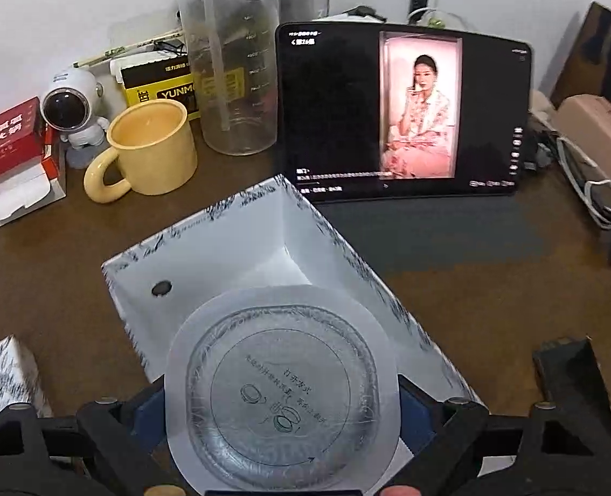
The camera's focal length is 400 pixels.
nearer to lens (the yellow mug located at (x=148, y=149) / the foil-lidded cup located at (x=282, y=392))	foil-lidded cup
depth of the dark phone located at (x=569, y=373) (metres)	0.310
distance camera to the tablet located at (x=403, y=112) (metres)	0.391
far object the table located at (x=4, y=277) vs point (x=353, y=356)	table located at (x=4, y=277)
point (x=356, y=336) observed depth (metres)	0.125
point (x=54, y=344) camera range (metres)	0.322
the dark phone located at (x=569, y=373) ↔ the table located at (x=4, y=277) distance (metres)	0.607
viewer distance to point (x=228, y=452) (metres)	0.109
